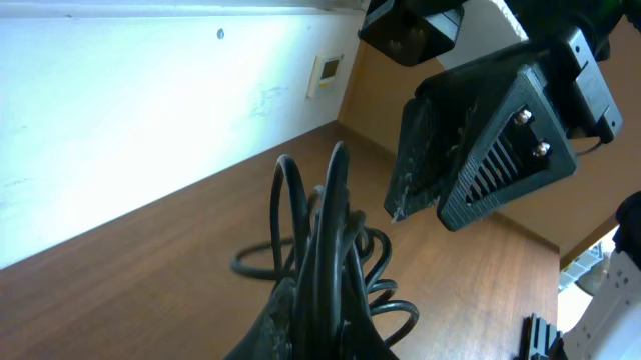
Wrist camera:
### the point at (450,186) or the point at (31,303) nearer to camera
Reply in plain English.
The point at (450,186) is closer.

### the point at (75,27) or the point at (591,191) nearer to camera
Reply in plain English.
The point at (75,27) is closer.

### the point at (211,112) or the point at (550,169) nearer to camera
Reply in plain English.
The point at (550,169) is closer.

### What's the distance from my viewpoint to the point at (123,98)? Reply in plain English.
The camera is 51.2 cm from the point at (123,98).

